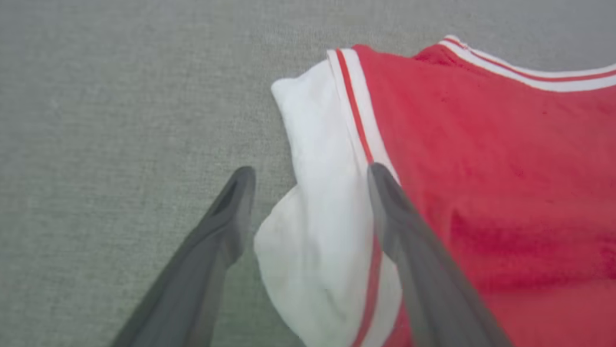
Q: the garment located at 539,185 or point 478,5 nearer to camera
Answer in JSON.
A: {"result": "garment located at 539,185"}
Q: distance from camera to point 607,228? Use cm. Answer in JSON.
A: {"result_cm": 13.6}
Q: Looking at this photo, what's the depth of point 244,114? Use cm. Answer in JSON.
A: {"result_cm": 15.9}
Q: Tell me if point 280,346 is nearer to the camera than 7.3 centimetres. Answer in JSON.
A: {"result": false}
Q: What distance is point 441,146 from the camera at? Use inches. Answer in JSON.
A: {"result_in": 6.0}
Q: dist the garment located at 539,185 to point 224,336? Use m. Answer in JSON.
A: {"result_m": 0.171}
